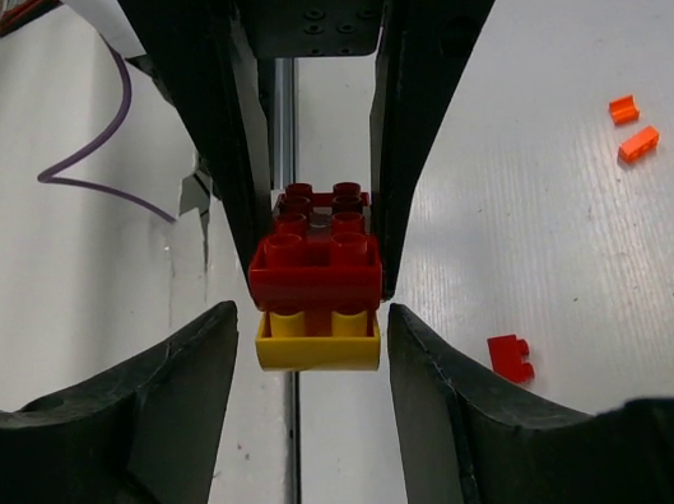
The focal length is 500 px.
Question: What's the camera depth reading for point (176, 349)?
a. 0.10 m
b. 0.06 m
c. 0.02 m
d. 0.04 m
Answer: a. 0.10 m

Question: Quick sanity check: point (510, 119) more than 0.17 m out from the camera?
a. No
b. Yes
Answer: b. Yes

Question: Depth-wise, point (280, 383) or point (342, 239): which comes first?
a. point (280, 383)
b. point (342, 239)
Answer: b. point (342, 239)

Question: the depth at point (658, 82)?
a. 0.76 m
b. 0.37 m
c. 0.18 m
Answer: b. 0.37 m

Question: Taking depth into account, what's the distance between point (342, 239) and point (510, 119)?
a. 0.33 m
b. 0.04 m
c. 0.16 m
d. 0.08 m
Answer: a. 0.33 m

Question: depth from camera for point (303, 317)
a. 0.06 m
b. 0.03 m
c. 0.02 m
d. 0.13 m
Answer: d. 0.13 m

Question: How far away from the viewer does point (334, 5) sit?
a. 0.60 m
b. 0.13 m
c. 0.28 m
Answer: b. 0.13 m

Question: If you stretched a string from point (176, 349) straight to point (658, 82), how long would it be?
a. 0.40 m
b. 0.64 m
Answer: a. 0.40 m

